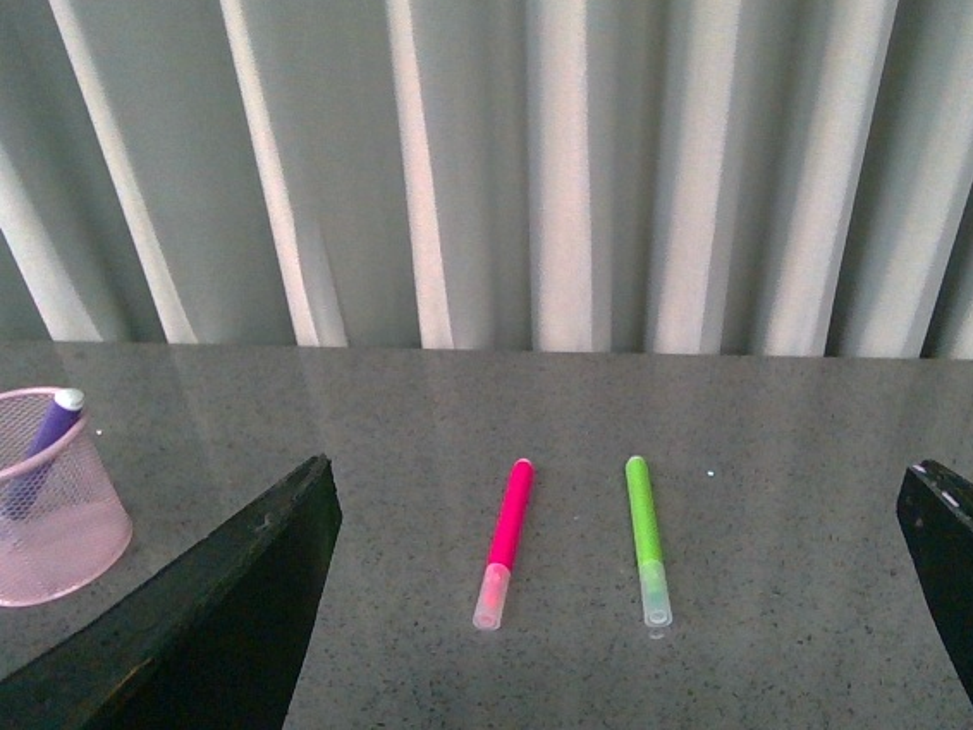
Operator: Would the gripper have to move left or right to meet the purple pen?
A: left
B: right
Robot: A
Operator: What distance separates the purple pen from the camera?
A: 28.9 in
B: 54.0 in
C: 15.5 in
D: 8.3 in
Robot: C
